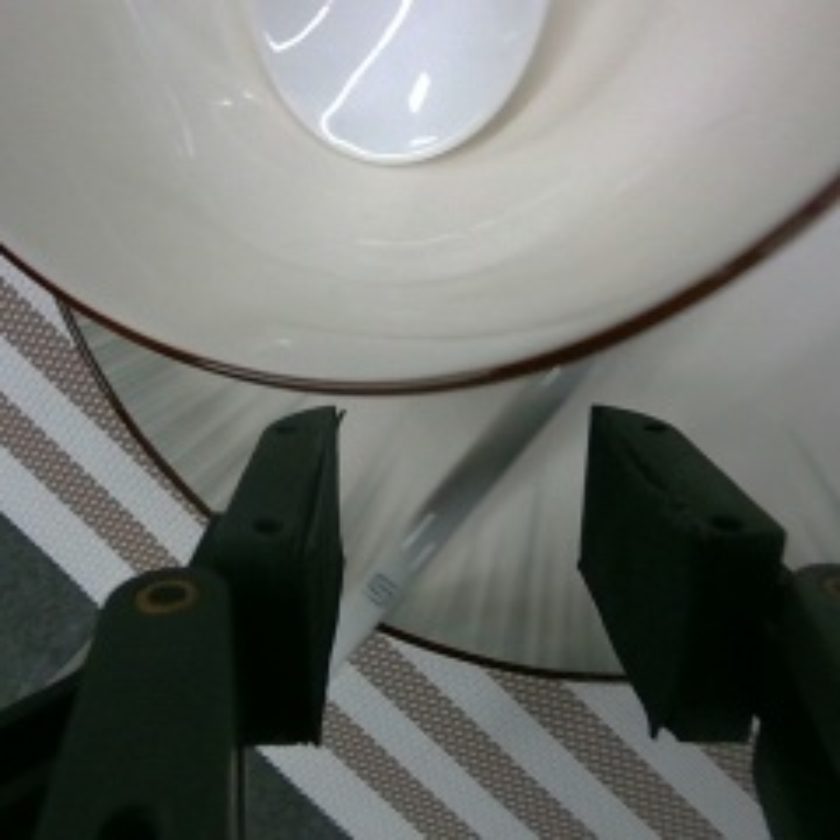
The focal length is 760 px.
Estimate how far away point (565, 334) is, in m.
0.073
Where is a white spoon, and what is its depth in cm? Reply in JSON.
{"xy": [397, 71], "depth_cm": 11.0}
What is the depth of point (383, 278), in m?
0.109
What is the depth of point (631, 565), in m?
0.087
